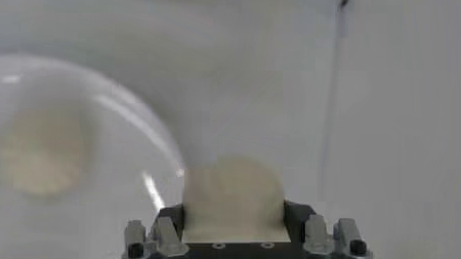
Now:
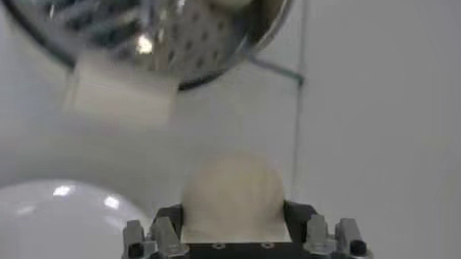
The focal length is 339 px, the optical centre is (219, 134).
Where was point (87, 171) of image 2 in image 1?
[91, 61]
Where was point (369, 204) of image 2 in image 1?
[430, 126]
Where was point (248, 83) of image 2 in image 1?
out of view
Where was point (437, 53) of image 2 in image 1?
out of view
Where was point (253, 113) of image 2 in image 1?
[288, 26]
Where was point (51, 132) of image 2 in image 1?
[48, 7]
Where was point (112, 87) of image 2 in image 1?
out of view
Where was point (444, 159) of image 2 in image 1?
out of view
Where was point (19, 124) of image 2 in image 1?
out of view
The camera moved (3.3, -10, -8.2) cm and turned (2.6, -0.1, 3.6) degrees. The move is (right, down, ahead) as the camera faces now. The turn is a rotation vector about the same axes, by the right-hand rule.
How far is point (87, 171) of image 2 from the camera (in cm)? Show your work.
Same point in image 1: (91, 61)
Lens distortion: small
With the camera's turn undone = (91, 61) rotated by (-2.6, 0.1, -3.6) degrees = (89, 85)
Parallax in y = 85 - 171 = -86 px
Pixels from centre = 85 - 134 = -49 px
Depth = (focal length × move down - pixels from centre × move ahead) / parallax = (339 × (-10) - (-49) × (-8.2)) / (-86) = (-3390 - 401.8) / (-86) = -3791.8 / (-86) = 44.1 cm
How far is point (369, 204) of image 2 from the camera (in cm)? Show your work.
Same point in image 1: (430, 126)
Lens distortion: small
With the camera's turn undone = (430, 126) rotated by (-2.6, 0.1, -3.6) degrees = (430, 128)
Parallax in y = 128 - 204 = -76 px
Pixels from centre = 128 - 134 = -6 px
Depth = (focal length × move down - pixels from centre × move ahead) / parallax = (339 × (-10) - (-6) × (-8.2)) / (-76) = (-3390 - 49.2) / (-76) = -3439.2 / (-76) = 45.3 cm
